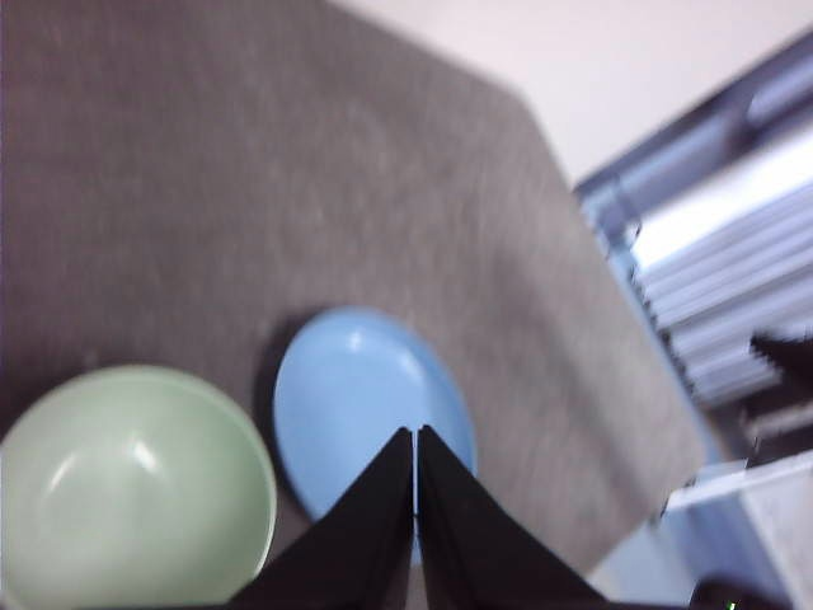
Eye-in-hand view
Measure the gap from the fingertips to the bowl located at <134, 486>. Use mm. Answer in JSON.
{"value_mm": 272}
